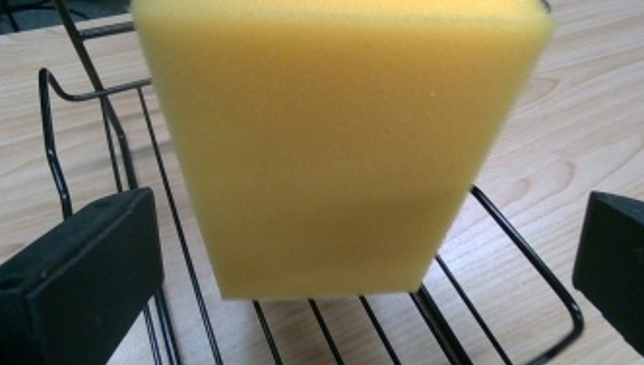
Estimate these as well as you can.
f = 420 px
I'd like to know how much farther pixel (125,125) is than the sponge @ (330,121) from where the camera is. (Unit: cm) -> 16.0 cm
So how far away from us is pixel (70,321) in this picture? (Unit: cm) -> 6.2 cm
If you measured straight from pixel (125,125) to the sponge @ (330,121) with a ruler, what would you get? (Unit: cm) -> 19.8 cm
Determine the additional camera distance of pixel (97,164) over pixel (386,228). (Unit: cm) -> 11.1 cm
